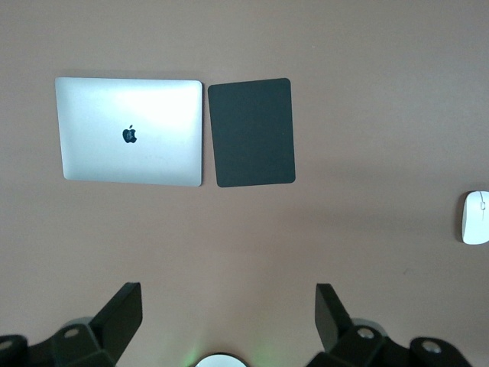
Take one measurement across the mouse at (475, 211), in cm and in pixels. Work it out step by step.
True size ~ 11.1 cm
Opposite edges: (475, 191), (475, 244)
Size in the image = 244 - 191 = 53 px
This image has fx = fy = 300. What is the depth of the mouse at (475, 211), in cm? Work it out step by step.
Distance from the camera = focal length * true size / size in the image = 300 * 11.1 / 53 = 62.8 cm
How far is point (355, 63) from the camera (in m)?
0.56
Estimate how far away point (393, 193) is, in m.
0.61
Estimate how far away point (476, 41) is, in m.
0.54
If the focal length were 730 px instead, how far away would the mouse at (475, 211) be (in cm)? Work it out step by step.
Distance from the camera = focal length * true size / size in the image = 730 * 11.1 / 53 = 152.9 cm
